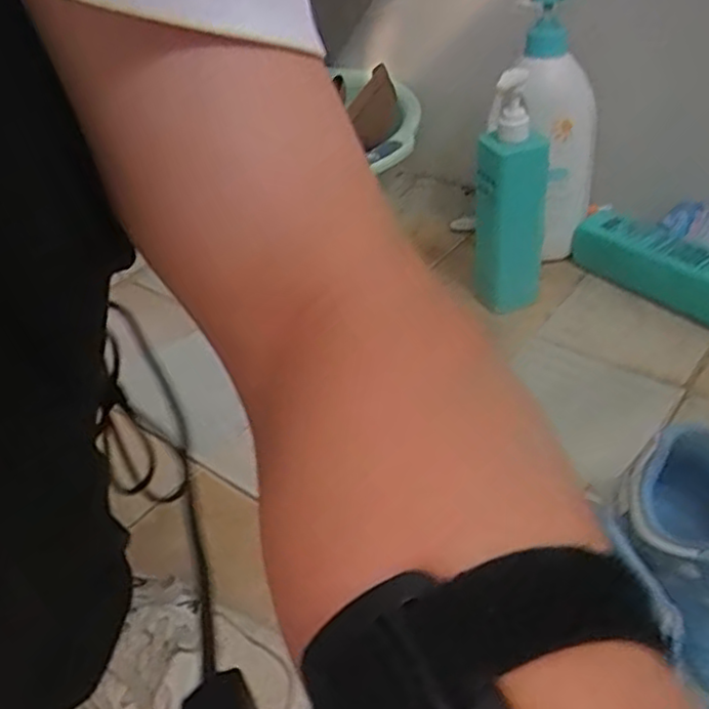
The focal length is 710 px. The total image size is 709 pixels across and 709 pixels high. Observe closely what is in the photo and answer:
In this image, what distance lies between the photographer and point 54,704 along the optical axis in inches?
15.65

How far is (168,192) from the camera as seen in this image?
0.18 metres

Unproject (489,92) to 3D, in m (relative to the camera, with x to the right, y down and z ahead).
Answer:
(0.153, -0.297, 0.809)

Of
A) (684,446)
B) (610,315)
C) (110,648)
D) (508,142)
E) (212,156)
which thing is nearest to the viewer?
(212,156)

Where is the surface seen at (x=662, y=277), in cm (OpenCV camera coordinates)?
(32.2, -8.1, 74.6)

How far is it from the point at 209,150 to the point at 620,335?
0.64m

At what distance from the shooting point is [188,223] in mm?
182

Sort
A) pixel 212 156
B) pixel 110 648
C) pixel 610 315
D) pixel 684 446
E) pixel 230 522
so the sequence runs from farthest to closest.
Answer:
pixel 610 315
pixel 230 522
pixel 684 446
pixel 110 648
pixel 212 156

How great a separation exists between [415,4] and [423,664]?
0.90 meters

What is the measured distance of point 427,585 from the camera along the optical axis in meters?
0.14

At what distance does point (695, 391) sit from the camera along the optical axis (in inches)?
25.49

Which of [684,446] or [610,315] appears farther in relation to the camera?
[610,315]

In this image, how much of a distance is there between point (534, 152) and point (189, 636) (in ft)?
1.72

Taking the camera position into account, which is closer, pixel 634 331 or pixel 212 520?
pixel 212 520

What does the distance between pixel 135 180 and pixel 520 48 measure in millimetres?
665

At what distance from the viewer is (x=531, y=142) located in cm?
69.5

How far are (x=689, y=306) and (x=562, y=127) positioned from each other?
0.741 ft

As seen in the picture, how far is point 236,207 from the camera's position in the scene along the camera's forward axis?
0.573 feet

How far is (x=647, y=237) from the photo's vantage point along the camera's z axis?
2.609 feet

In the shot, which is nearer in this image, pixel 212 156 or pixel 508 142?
pixel 212 156

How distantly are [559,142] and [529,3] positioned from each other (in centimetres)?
14.0

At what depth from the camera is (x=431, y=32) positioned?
2.852 ft

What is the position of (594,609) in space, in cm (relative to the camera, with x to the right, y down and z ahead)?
(4.6, 4.9, 13.6)
